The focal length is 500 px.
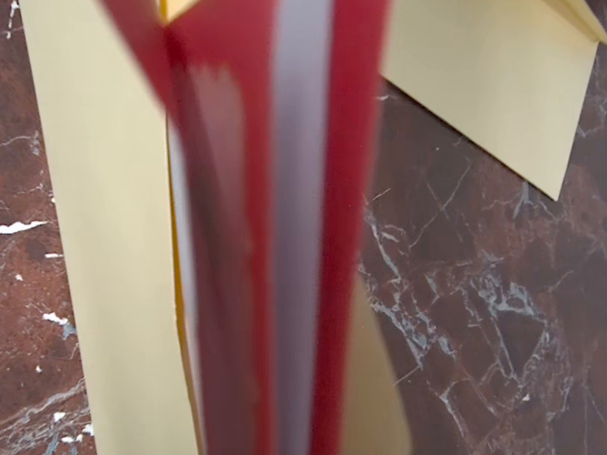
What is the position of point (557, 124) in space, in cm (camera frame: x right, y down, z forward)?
(16.0, -6.1, 35.7)

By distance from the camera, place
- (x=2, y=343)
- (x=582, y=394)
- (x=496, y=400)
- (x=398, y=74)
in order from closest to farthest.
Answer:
(x=2, y=343) → (x=398, y=74) → (x=496, y=400) → (x=582, y=394)

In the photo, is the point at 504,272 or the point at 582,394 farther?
the point at 582,394

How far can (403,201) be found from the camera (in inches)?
11.24

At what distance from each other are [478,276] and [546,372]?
93 mm

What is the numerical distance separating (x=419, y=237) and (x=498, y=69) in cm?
11.1

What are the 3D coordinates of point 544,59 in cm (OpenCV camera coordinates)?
(14.8, -9.8, 34.8)

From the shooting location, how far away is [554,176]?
356 mm

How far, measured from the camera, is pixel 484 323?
322 millimetres

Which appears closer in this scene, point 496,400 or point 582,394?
point 496,400

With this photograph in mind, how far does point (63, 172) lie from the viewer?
169mm

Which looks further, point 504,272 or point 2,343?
point 504,272

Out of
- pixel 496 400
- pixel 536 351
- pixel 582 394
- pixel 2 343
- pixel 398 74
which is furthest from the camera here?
pixel 582 394

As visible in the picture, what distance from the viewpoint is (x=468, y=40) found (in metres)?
0.310

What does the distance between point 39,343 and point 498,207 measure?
27.1 centimetres

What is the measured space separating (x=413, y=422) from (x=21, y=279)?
221mm

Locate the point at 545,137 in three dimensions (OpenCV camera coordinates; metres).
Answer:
(0.150, -0.052, 0.350)

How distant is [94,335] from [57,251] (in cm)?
3.7

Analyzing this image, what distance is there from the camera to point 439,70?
29.8 centimetres

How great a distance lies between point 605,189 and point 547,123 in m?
0.078

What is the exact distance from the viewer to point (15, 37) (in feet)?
0.579

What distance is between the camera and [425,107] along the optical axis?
0.965 ft

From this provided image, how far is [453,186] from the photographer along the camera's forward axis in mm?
306
